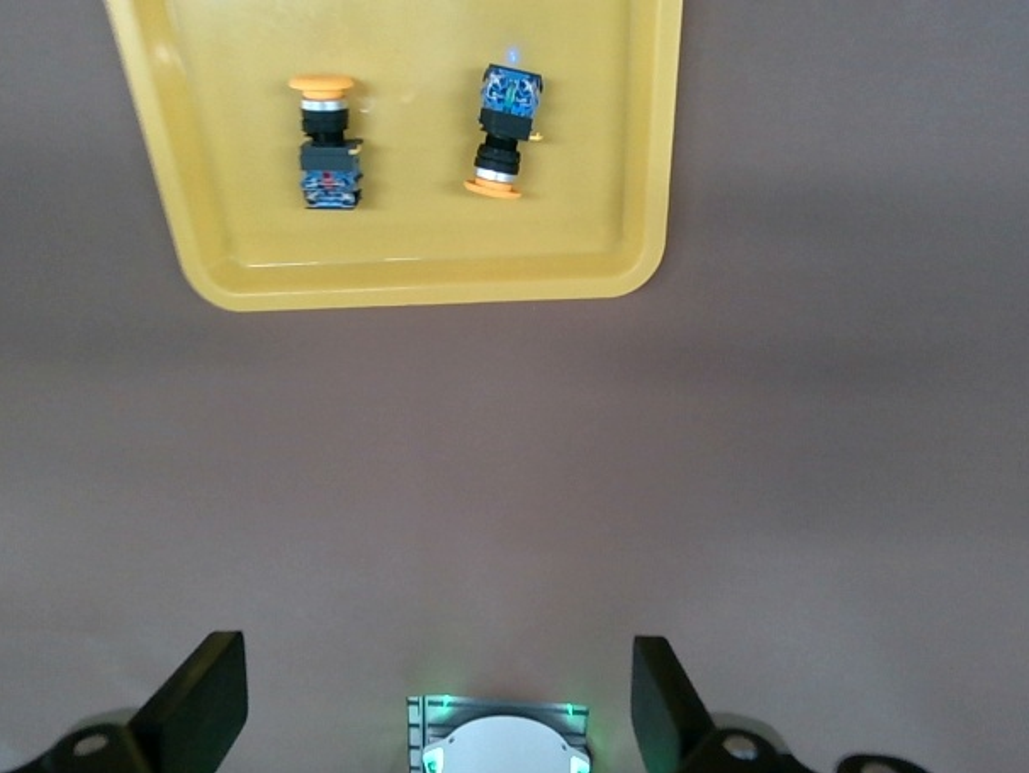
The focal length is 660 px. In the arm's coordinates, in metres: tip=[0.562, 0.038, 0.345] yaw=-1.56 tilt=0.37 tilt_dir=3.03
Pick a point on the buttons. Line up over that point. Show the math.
Buttons: at (328, 146)
Where the gripper would land: (491, 270)
Offset right in the picture ~ -0.102 m
Offset up in the picture ~ 0.085 m
Picture right, in the arm's axes = (cos(yaw), sin(yaw)) = (cos(-1.56), sin(-1.56)) = (0.011, -1.000)
Picture up, in the arm's axes = (-sin(yaw), cos(yaw)) = (1.000, 0.011)
Move = offset right * picture right + offset up * picture up = -0.102 * (0.011, -1.000) + 0.085 * (1.000, 0.011) = (0.084, 0.103) m
Target = tip + move = (0.562, 0.038) + (0.084, 0.103) = (0.646, 0.141) m
Distance to move = sqrt(0.084**2 + 0.103**2) = 0.133 m
Lined up already (within 0.02 m)? 0.133 >= 0.02, so no
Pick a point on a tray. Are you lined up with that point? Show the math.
Tray: at (416, 281)
Where the gripper would land: (491, 270)
Offset right in the picture ~ -0.053 m
Offset up in the picture ~ -0.007 m
Picture right, in the arm's axes = (cos(yaw), sin(yaw)) = (cos(-1.56), sin(-1.56)) = (0.011, -1.000)
Picture up, in the arm's axes = (-sin(yaw), cos(yaw)) = (1.000, 0.011)
Move = offset right * picture right + offset up * picture up = -0.053 * (0.011, -1.000) + (-0.007) * (1.000, 0.011) = (-0.008, 0.053) m
Target = tip + move = (0.562, 0.038) + (-0.008, 0.053) = (0.554, 0.091) m
Distance to move = sqrt((-0.008)**2 + 0.053**2) = 0.054 m
Lined up (within 0.02 m)? 0.054 >= 0.02, so no
